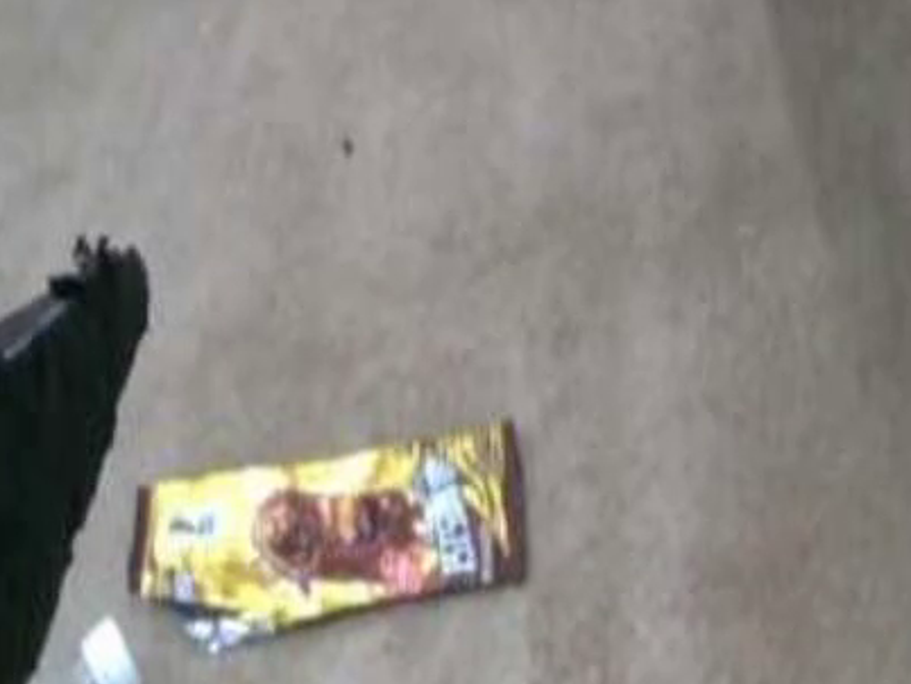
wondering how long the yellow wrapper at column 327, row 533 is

approx. 21.0 cm

